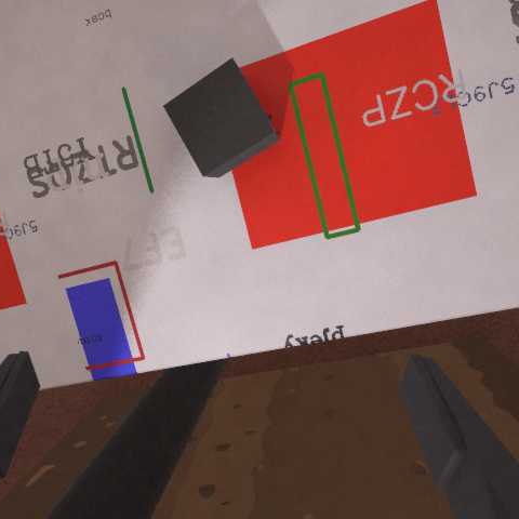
Input: How far is the block from the end effector fingertips?
Output: 18.9 centimeters.
Input: Pick whichever of the spot at (54, 190) and the spot at (298, 327) is closer to the fingertips.
Output: The spot at (298, 327).
Input: How much lateral travel brings the tool tip in line with the spot at (517, 52)?
Output: 17.6 centimeters right.
